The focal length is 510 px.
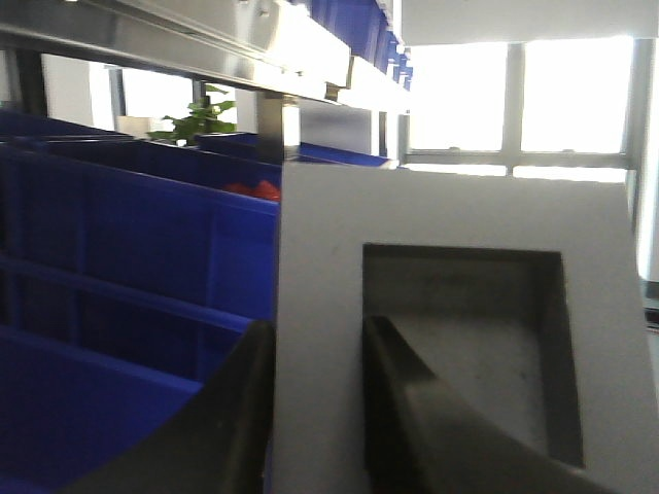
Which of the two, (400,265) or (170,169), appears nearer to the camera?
(400,265)

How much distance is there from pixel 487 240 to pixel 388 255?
26 mm

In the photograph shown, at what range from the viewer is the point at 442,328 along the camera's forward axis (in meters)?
0.14

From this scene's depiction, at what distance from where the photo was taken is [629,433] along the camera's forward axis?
0.12 m

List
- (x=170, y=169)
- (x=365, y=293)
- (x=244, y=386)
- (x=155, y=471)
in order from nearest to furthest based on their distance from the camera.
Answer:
(x=155, y=471) < (x=244, y=386) < (x=365, y=293) < (x=170, y=169)

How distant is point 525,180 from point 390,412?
3.27 inches

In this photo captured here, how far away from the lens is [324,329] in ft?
0.37

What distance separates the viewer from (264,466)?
0.10 m

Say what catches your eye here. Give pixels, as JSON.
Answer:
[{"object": "plant", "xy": [197, 117]}]

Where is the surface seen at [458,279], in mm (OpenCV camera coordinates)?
(40, 15, 143)

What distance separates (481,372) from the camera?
0.446 feet

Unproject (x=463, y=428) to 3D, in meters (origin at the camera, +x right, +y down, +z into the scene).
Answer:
(0.021, 0.029, 0.074)

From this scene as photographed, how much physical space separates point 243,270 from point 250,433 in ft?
1.88

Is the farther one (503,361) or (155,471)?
(503,361)

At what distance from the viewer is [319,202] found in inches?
5.10

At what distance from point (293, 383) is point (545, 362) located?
7.1cm

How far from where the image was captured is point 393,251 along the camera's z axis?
136 millimetres

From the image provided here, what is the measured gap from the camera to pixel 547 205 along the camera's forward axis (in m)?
0.14
